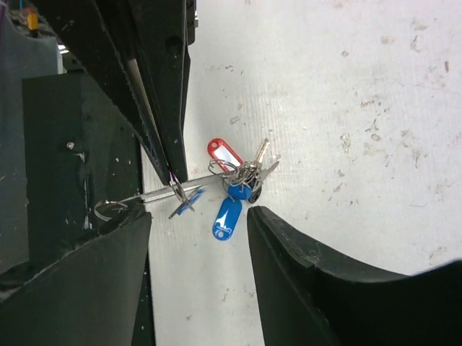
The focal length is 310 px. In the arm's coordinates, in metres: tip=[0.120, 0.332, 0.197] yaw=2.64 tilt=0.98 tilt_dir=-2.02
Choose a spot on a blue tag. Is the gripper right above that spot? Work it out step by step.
Blue tag: at (229, 210)
Spot straight below the gripper: (214, 208)
Error right in the image ≈ 0.017 m
Error up in the image ≈ -0.001 m
Image right, in the arm's axes = (cos(yaw), sin(yaw)) = (cos(2.64), sin(2.64)) = (-0.877, 0.481)
Image up, in the arm's axes = (-sin(yaw), cos(yaw)) = (-0.481, -0.877)
Move = error right · image right + error up · image up = 0.017 · (-0.877, 0.481) + (-0.001) · (-0.481, -0.877) = (-0.014, 0.009) m
Target = tip + move = (0.120, 0.332) + (-0.014, 0.009) = (0.106, 0.341) m
Length of the move = √((-0.014)² + 0.009²) = 0.017 m
Lined up (within 0.02 m)? 0.017 < 0.02, so yes
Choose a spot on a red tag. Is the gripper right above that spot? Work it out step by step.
Red tag: at (221, 151)
Spot straight below the gripper: (214, 208)
Error right in the image ≈ 0.008 m
Error up in the image ≈ 0.063 m
Image right, in the arm's axes = (cos(yaw), sin(yaw)) = (cos(2.64), sin(2.64)) = (-0.877, 0.481)
Image up, in the arm's axes = (-sin(yaw), cos(yaw)) = (-0.481, -0.877)
Move = error right · image right + error up · image up = 0.008 · (-0.877, 0.481) + 0.063 · (-0.481, -0.877) = (-0.037, -0.051) m
Target = tip + move = (0.120, 0.332) + (-0.037, -0.051) = (0.083, 0.281) m
Length of the move = √((-0.037)² + (-0.051)²) = 0.063 m
Lined up (within 0.02 m)? 0.063 ≥ 0.02, so no
